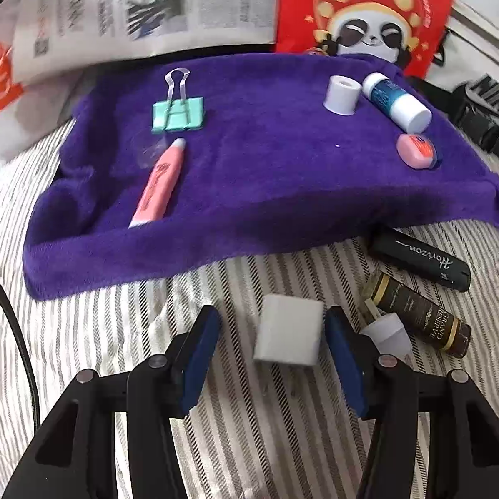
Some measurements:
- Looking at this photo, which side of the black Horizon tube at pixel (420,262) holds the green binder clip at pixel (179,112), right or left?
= left
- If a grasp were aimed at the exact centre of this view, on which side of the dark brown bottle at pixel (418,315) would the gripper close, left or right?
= left
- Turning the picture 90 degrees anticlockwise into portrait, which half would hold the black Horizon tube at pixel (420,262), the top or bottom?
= top
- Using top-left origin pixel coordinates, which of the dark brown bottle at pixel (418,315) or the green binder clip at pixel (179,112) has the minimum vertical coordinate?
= the green binder clip
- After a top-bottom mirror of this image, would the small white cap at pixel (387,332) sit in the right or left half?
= right
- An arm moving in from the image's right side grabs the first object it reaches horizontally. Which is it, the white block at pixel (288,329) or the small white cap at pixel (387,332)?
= the small white cap
